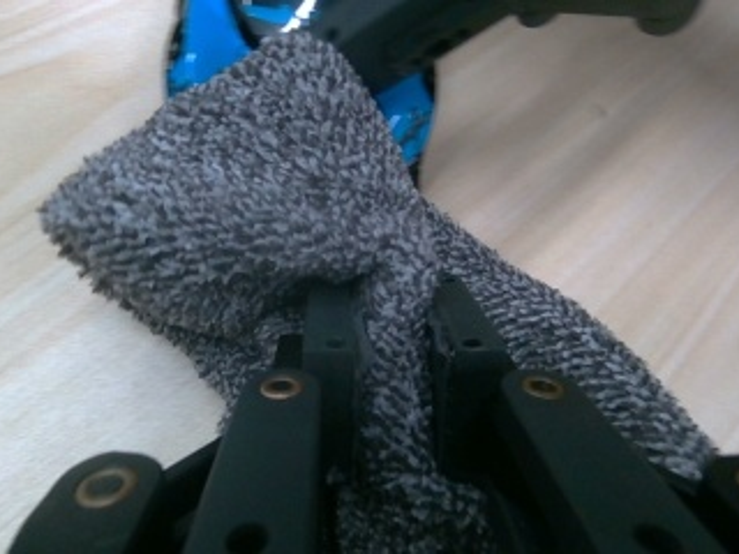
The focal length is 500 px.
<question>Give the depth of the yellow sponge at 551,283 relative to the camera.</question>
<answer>This image doesn't seem to have a yellow sponge in it.</answer>
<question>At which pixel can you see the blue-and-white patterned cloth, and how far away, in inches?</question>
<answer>I don't see the blue-and-white patterned cloth anywhere in the frame.</answer>
<question>how far away is the grey knobbly cloth at 248,218 from the camera in this shot</question>
<answer>About 2.9 inches.</answer>
<question>How far away from the viewer does the point at 536,328 sit?</question>
<answer>About 3.5 inches.</answer>
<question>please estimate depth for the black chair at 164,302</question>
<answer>I can't spot any black chair.</answer>
